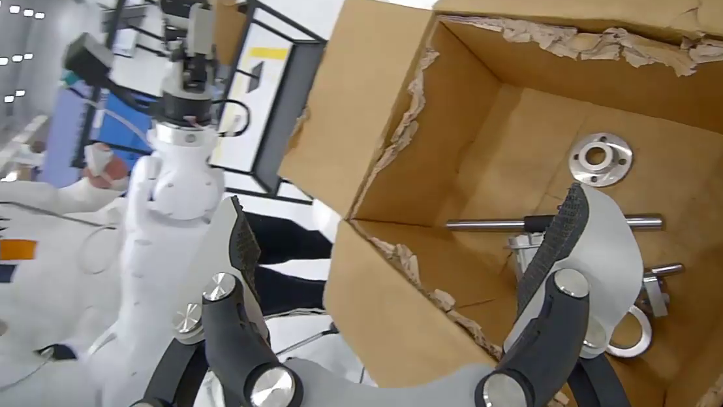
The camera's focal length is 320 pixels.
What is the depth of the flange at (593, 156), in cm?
30.5
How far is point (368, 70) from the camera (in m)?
0.33
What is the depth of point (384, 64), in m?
0.32
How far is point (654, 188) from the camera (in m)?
0.28
